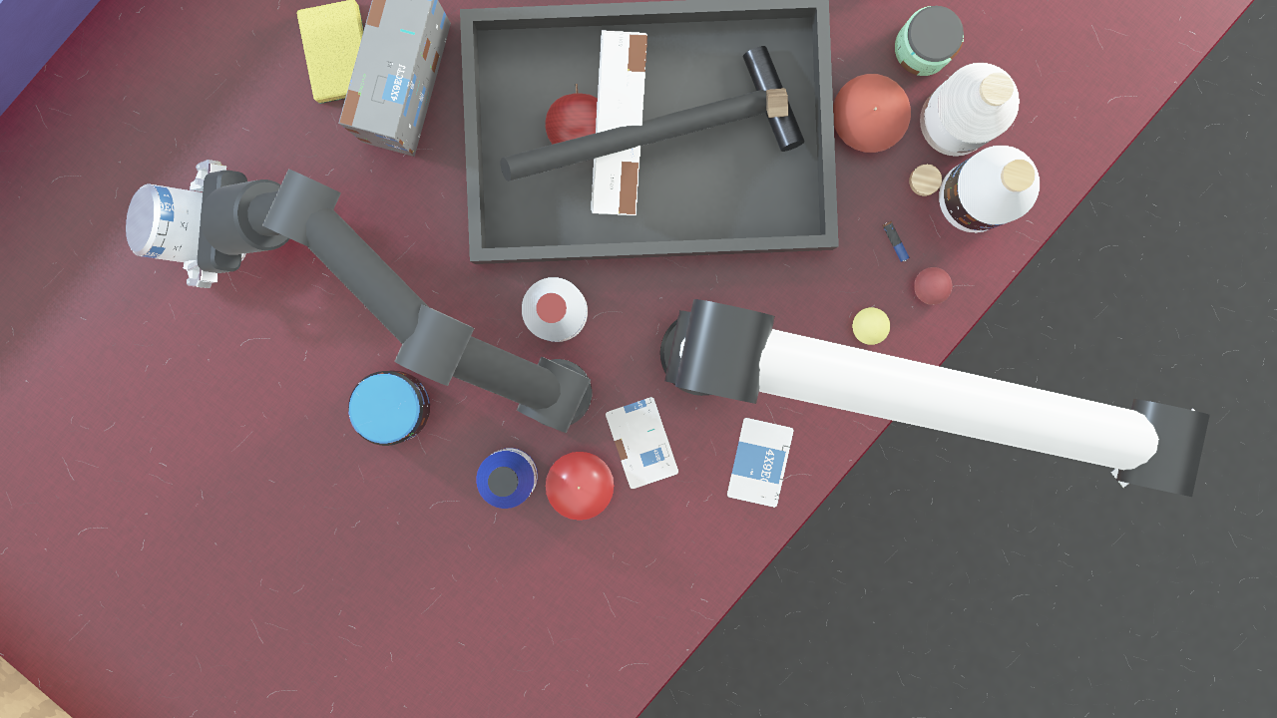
Report the depth value at the block at column 777, row 103.
8.2 feet

How far from the camera would you say the point at column 53, row 53 is?
8.4 feet

Depth of the box at column 395, row 73 from the viewer?
7.8 feet

what is distance of the point at column 197, row 244 to the camera
8.1 feet

From the camera, how far is the bottle at column 507, row 478?
8.0 feet

